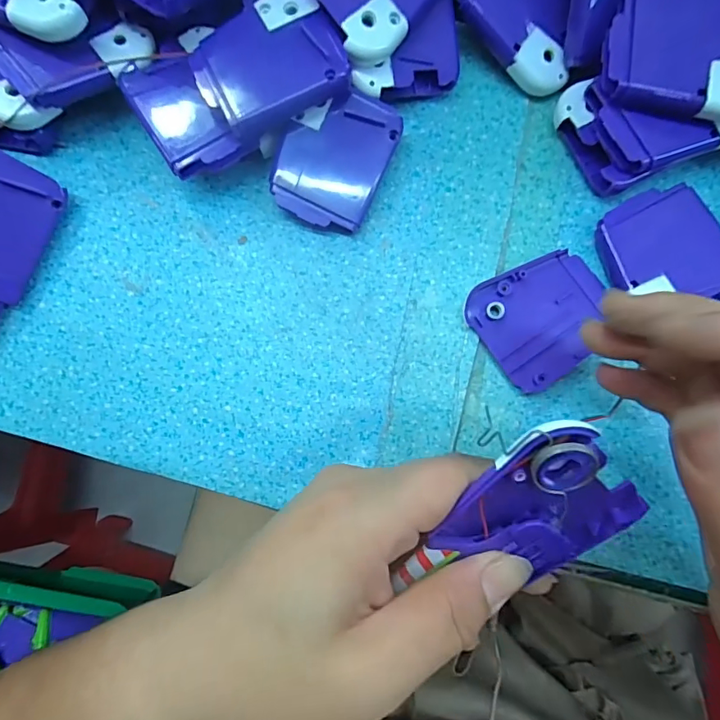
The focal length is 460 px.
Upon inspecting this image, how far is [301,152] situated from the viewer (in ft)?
0.680

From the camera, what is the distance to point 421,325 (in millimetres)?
217

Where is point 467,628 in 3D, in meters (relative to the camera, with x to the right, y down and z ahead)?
(0.031, 0.078, 0.135)

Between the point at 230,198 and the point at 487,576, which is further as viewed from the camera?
the point at 230,198

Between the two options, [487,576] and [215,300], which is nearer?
[487,576]

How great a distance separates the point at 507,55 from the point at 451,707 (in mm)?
333

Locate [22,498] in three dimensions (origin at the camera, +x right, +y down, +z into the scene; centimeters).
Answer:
(-57.5, 23.5, 78.7)

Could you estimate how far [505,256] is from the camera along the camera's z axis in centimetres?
21.6

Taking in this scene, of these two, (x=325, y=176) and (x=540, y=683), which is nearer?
(x=325, y=176)

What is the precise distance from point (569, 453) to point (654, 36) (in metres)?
0.175

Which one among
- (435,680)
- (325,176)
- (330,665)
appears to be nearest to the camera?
(330,665)

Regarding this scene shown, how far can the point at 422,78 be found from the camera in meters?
0.214

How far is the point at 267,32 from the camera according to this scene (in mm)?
196

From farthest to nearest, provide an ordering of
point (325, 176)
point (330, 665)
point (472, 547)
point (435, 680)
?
point (435, 680) > point (325, 176) > point (472, 547) > point (330, 665)

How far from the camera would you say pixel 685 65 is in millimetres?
182

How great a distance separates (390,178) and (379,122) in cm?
2.5

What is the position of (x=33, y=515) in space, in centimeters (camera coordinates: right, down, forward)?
(-57.2, 27.2, 80.9)

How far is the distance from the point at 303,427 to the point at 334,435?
15 mm

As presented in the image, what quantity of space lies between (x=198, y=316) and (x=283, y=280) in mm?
44

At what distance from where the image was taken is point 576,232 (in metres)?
0.217

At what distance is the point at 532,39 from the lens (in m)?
0.207

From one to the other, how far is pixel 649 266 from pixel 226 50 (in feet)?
0.668

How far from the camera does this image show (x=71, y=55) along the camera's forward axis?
0.204 m
